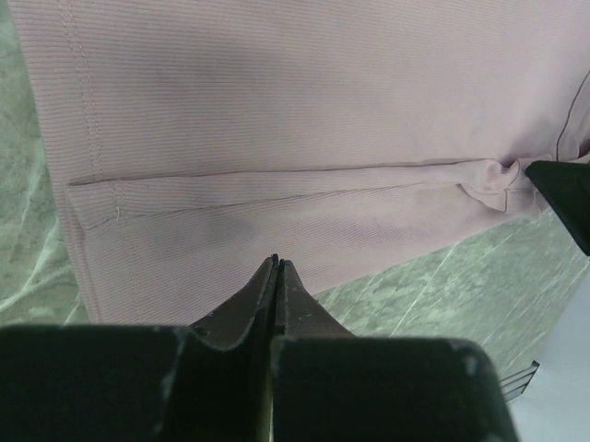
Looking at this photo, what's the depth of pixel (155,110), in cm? 14.7 centimetres
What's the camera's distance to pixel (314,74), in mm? 177 millimetres
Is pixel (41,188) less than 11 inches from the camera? yes
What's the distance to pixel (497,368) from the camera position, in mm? 553 millimetres
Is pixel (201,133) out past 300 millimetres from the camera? no
